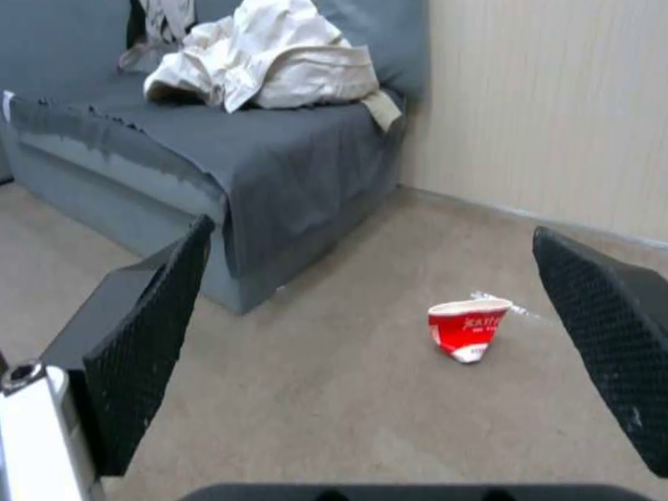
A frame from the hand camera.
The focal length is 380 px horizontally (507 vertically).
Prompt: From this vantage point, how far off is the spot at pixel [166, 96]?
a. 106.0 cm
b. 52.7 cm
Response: a. 106.0 cm

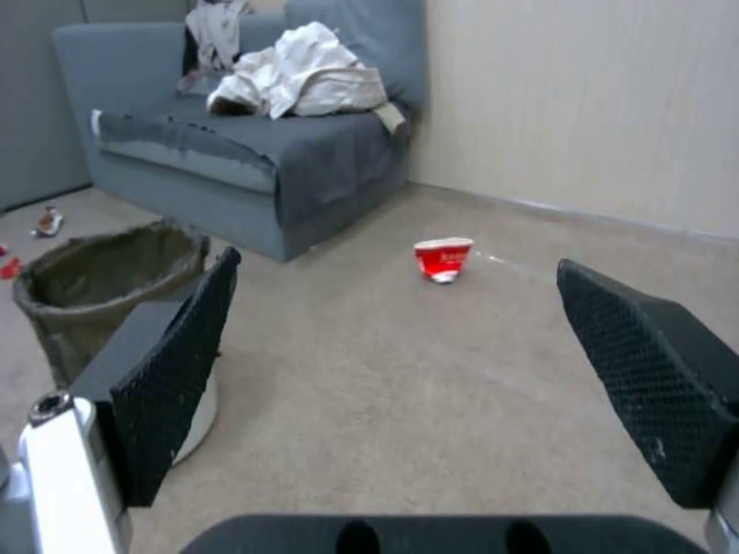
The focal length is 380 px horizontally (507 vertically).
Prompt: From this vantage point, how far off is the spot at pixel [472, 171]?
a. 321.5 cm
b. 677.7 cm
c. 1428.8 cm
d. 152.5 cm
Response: d. 152.5 cm

